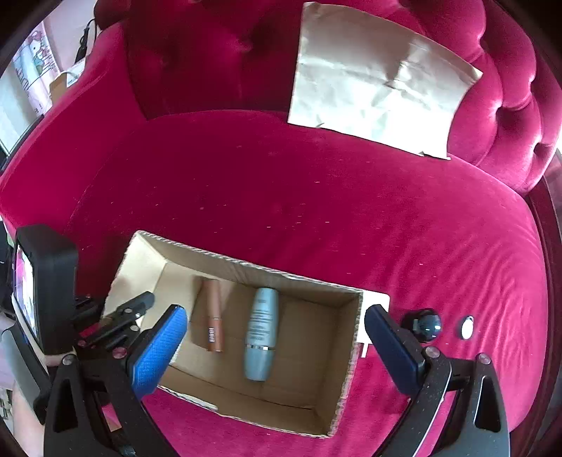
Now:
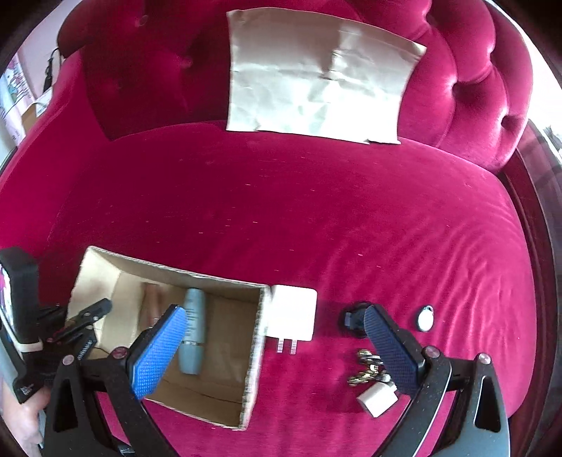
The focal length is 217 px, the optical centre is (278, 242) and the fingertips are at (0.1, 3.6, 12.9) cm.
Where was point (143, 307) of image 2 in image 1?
[197, 304]
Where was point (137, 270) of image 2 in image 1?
[197, 262]
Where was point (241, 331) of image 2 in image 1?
[315, 335]
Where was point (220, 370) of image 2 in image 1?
[288, 376]
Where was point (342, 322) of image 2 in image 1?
[410, 328]
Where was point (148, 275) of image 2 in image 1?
[209, 268]
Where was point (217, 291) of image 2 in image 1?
[297, 292]
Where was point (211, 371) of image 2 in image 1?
[278, 377]
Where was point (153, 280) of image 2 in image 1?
[212, 275]
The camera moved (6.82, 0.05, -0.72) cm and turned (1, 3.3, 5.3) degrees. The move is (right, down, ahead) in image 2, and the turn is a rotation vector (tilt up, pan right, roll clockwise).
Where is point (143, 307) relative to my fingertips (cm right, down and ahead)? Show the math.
Match in image 1: (197, 304)
Lens distortion: too large to triangulate
Estimated depth ≈ 21.2 cm
Right of the camera ≈ -16.0 cm
Down from the camera ≈ 7.6 cm
Offset = (right, down, depth) - fingertips = (-16.0, 7.6, 21.2) - (0.1, 3.6, 12.9) = (-16.1, 4.0, 8.3) cm
Between the fingers? no
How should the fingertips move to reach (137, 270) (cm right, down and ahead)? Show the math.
Match in image 1: (197, 262)
Lens distortion: too large to triangulate
Estimated depth ≈ 19.9 cm
Right of the camera ≈ -15.3 cm
Down from the camera ≈ 3.0 cm
Offset = (right, down, depth) - fingertips = (-15.3, 3.0, 19.9) - (0.1, 3.6, 12.9) = (-15.4, -0.6, 7.0) cm
Between the fingers? no
